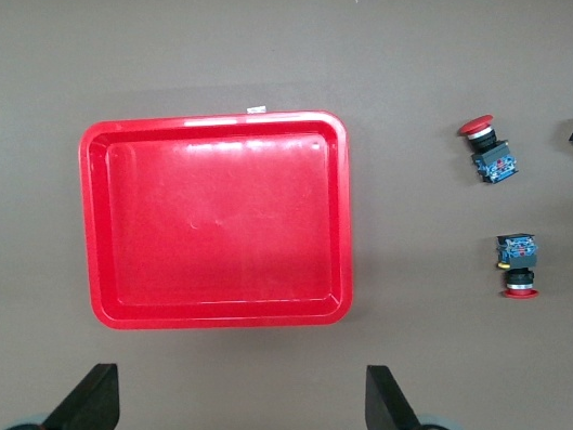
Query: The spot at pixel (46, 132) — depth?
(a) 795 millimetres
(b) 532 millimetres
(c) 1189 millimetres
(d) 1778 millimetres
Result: b
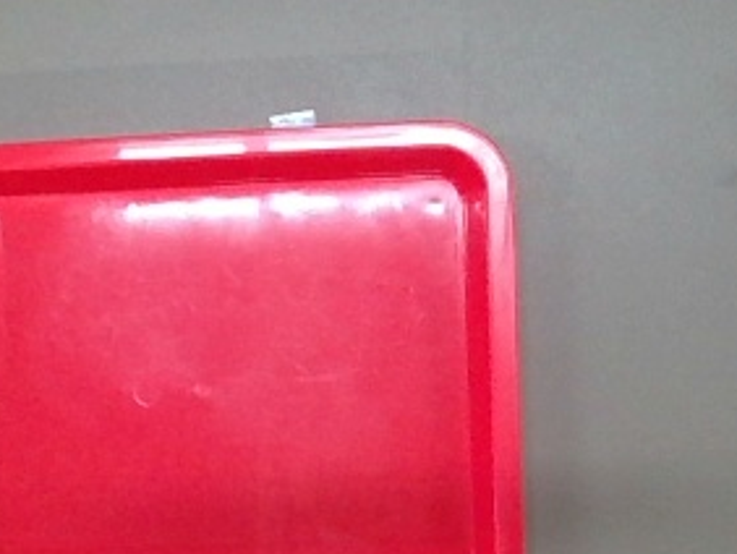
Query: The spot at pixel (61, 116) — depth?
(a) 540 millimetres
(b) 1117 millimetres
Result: a
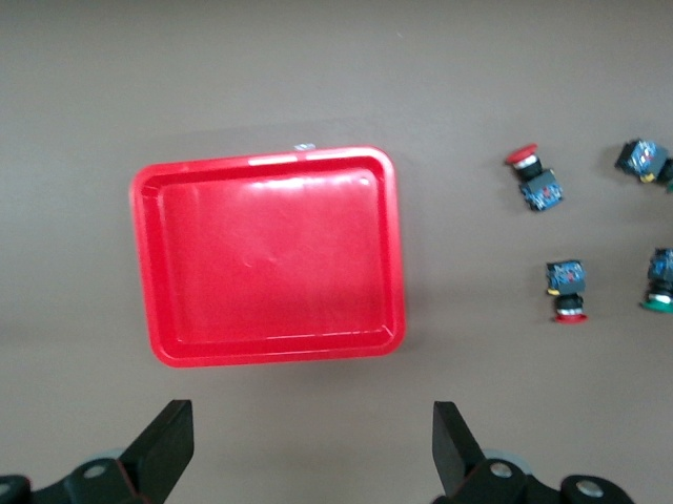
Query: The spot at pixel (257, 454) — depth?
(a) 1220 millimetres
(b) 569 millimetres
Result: b
